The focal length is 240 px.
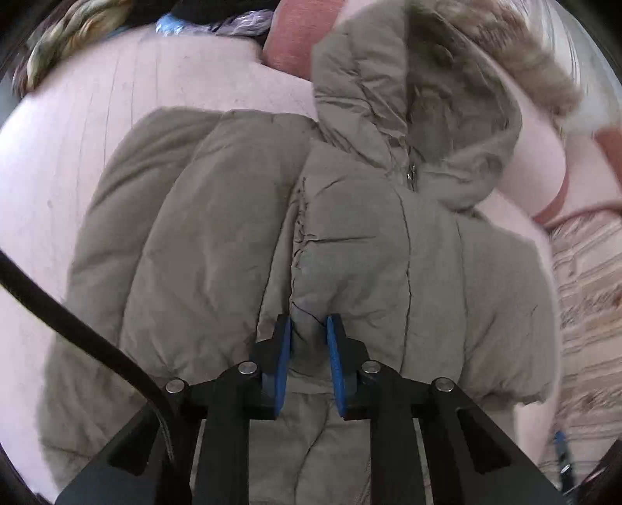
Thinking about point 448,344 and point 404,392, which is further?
point 448,344

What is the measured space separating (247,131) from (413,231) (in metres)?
0.133

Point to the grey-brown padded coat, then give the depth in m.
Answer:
(241, 241), 0.125 m

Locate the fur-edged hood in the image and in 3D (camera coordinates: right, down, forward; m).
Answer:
(447,78), at (0.187, -0.246, 0.211)

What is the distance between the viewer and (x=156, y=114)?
0.410 ft

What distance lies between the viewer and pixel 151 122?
0.398ft

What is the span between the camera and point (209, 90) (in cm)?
22.4

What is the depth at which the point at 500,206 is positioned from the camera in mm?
358

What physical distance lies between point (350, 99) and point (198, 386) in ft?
0.775

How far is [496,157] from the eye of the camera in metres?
0.200

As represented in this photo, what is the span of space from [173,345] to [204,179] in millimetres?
96

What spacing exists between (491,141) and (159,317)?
35.0 cm

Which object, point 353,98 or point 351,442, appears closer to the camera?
point 351,442

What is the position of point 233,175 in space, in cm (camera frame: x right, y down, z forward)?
(-4.5, -5.1, 13.1)

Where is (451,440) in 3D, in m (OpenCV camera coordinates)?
(0.038, 0.048, 0.042)

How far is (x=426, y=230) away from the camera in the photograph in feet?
0.508

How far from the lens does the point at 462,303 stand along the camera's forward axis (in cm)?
14.9

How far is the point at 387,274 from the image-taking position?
0.131m

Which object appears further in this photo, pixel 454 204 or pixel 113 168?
pixel 454 204
